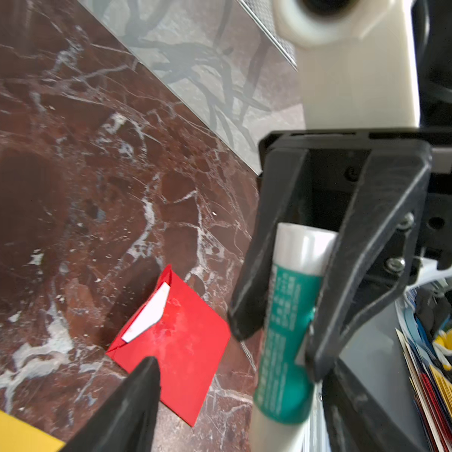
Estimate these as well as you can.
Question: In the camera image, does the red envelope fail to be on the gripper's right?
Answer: yes

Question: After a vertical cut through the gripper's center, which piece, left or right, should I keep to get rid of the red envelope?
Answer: right

